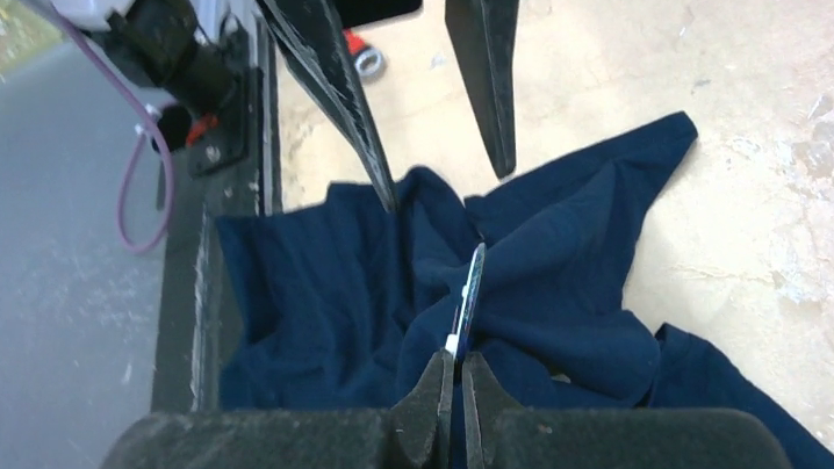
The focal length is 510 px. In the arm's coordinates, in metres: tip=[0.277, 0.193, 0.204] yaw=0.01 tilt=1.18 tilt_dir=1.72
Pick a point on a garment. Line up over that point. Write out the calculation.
Garment: pixel (346, 272)
Where the gripper would land: (563, 410)
Offset right in the image ≈ -0.164 m
Offset up in the image ≈ 0.113 m
Image right, in the arm's axes = (cos(yaw), sin(yaw)) = (cos(0.01), sin(0.01)) = (1.000, 0.010)
Image up, in the arm's axes = (-sin(yaw), cos(yaw)) = (-0.010, 1.000)
Move = offset right × image right + offset up × image up = -0.164 × (1.000, 0.010) + 0.113 × (-0.010, 1.000) = (-0.165, 0.111) m
Goal = tip + move = (0.277, 0.193) + (-0.165, 0.111) = (0.112, 0.304) m
Distance to move = √((-0.165)² + 0.111²) = 0.199 m
Lined up before moving (within 0.02 m)? 0.199 ≥ 0.02, so no
